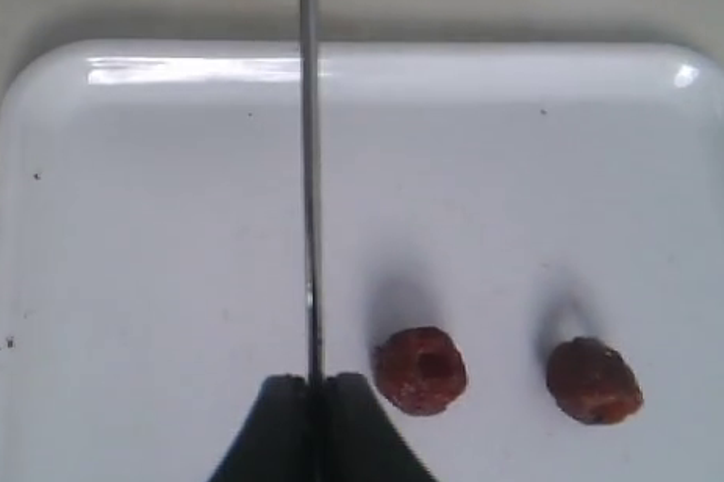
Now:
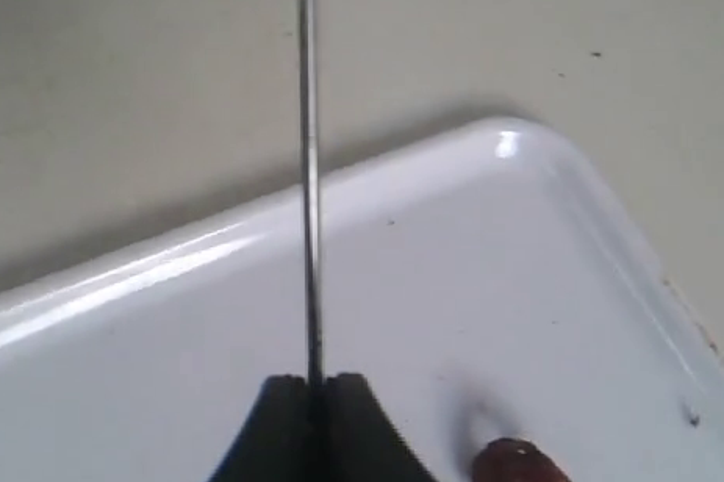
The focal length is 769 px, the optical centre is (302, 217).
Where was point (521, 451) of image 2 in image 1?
[607, 353]
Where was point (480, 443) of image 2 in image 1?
[567, 336]
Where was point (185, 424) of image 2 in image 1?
[294, 222]
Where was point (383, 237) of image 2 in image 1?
[532, 123]
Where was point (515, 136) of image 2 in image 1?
[694, 73]
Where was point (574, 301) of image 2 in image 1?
[697, 246]
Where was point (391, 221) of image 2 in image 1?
[544, 111]
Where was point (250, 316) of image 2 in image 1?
[383, 150]
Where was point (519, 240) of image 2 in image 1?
[663, 172]
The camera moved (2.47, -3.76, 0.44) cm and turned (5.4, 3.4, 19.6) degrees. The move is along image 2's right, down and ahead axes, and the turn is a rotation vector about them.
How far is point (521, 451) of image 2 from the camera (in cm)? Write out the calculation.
In image 1: (607, 353)
Lens distortion: small
Corrected for the turn = (607, 353) rotated by (-5.4, -3.4, -19.6) degrees = (600, 321)
Shift in y = 321 - 451 = -130 px
Pixels from centre = 321 - 217 = 104 px
Depth = (focal length * move down - pixels from centre * move ahead) / shift = (769 * (-3.76) - 104 * 0.44) / (-130) = (-2891.44 - 45.76) / (-130) = -2937.2 / (-130) = 22.6 cm
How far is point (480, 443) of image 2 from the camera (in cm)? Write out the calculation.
In image 1: (567, 336)
Lens distortion: small
Corrected for the turn = (567, 336) rotated by (-5.4, -3.4, -19.6) degrees = (557, 319)
Shift in y = 319 - 443 = -124 px
Pixels from centre = 319 - 217 = 102 px
Depth = (focal length * move down - pixels from centre * move ahead) / shift = (769 * (-3.76) - 102 * 0.44) / (-124) = (-2891.44 - 44.88) / (-124) = -2936.32 / (-124) = 23.7 cm
